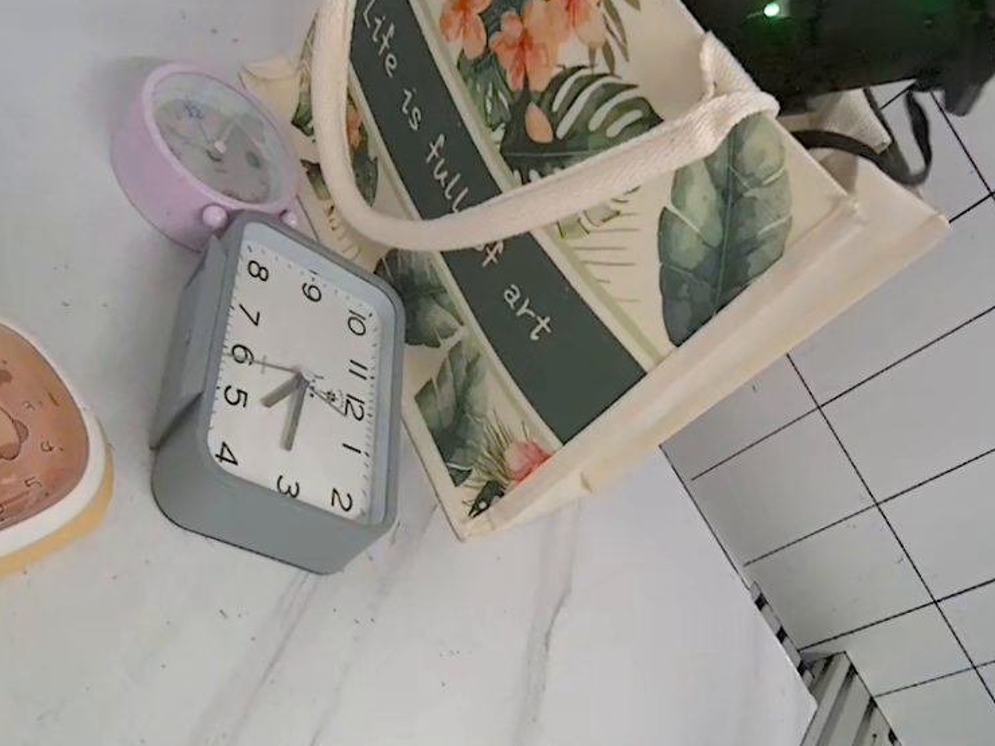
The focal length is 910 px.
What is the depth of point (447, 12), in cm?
40.9
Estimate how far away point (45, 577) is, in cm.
33.7
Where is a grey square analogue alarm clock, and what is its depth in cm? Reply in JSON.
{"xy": [277, 402], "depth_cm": 39.6}
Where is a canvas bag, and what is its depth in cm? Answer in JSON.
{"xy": [555, 167], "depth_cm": 38.5}
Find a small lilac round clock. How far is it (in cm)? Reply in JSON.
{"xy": [206, 167], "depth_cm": 43.2}
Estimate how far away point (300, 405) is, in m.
0.405
